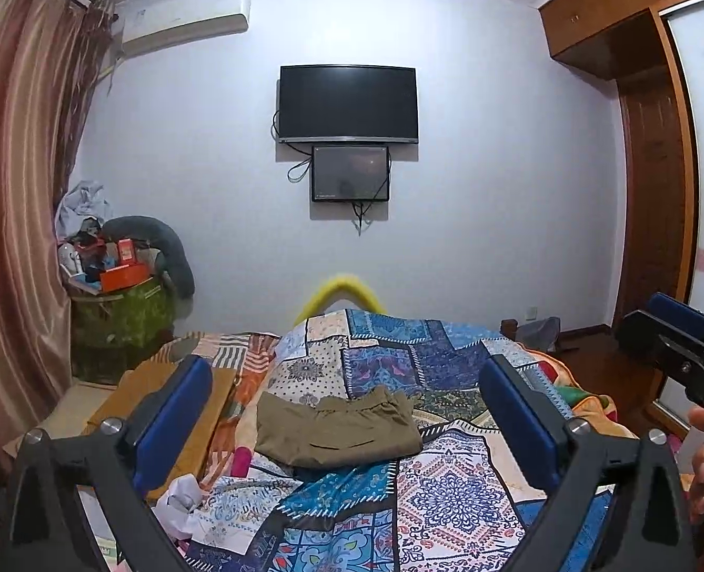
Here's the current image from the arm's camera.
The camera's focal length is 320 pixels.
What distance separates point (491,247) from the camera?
about 182.1 cm

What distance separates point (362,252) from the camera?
about 176.1 cm

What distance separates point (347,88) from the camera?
about 146.1 cm

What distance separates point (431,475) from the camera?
about 43.6 cm

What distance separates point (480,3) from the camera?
about 139.9 cm

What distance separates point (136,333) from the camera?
about 129.0 cm

